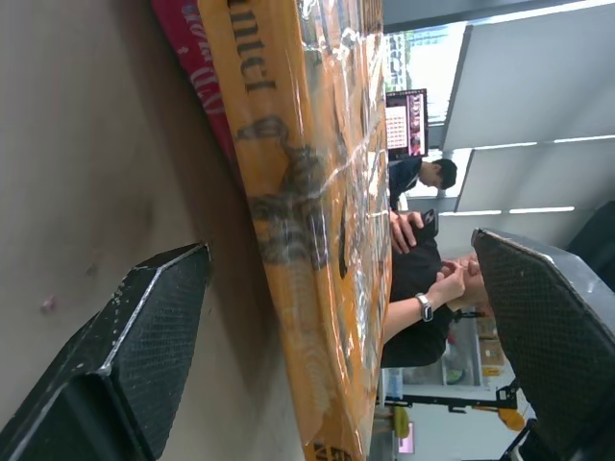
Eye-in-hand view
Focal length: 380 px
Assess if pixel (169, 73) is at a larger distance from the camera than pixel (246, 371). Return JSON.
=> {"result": false}
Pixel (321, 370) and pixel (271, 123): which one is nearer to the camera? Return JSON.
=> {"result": "pixel (271, 123)"}
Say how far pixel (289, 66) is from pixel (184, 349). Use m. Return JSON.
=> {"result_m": 0.063}
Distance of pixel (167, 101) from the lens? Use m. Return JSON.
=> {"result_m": 0.108}
